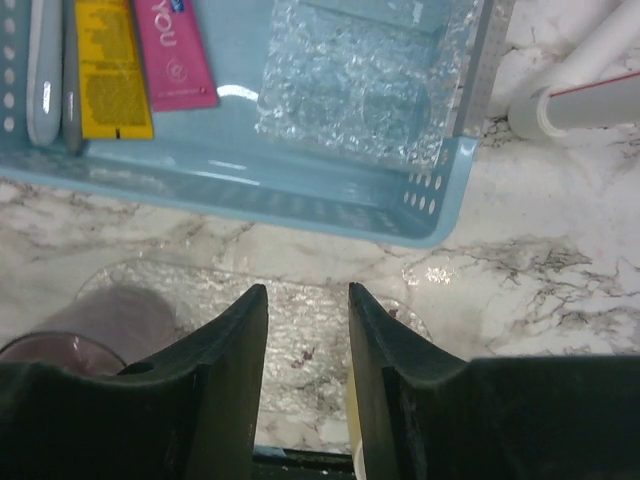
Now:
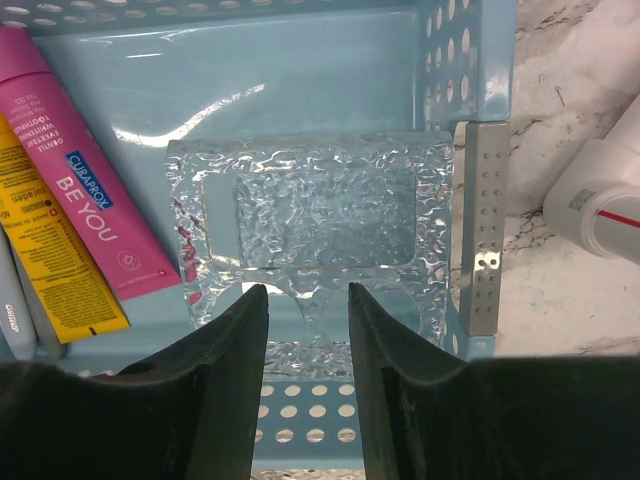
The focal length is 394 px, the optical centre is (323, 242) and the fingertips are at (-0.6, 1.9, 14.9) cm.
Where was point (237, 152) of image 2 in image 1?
out of view
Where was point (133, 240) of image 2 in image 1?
[189, 50]
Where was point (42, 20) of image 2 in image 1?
out of view
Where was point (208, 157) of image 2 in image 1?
out of view
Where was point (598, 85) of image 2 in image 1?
[558, 34]
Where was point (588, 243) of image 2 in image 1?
[540, 120]
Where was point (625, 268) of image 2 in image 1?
[553, 180]
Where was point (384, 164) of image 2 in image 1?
out of view
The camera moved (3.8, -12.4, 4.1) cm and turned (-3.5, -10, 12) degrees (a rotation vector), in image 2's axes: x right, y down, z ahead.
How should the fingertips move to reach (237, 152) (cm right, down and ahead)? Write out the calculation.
In image 1: out of view, so can't triangulate
Depth by eye ~ 13.6 cm
Right of the camera = (x - centre x) * depth / focal length = (237 - 323) * 13.6 / 394 = -3.0 cm
Down from the camera = (y - centre y) * depth / focal length = (152 - 242) * 13.6 / 394 = -3.1 cm
Offset = (right, down, depth) - fingertips = (-3.0, -3.1, 13.6) - (-0.6, 1.9, 14.9) = (-2.4, -5.0, -1.3) cm
Would closing now pinch that exact spot? no
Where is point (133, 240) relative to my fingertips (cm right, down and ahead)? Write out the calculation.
In image 1: (189, 50)
Lens distortion: small
With the camera's turn undone = (189, 50) rotated by (3.5, 10, -12) degrees = (221, 55)
Disparity in y = 55 - 240 = -185 px
Pixels from centre = 55 - 242 = -187 px
Depth = (focal length * move down - pixels from centre * move ahead) / disparity = (394 * (-12.4) - (-187) * 4.1) / (-185) = (-4885.6 - (-766.7)) / (-185) = -4118.9 / (-185) = 22.3 cm
Right of the camera = (x - centre x) * depth / focal length = (133 - 323) * 22.3 / 394 = -10.8 cm
Down from the camera = (y - centre y) * depth / focal length = (240 - 242) * 22.3 / 394 = -0.1 cm
Offset = (right, down, depth) - fingertips = (-10.8, -0.1, 22.3) - (-0.6, 1.9, 14.9) = (-10.2, -2.0, 7.4) cm
Would closing now pinch that exact spot? no
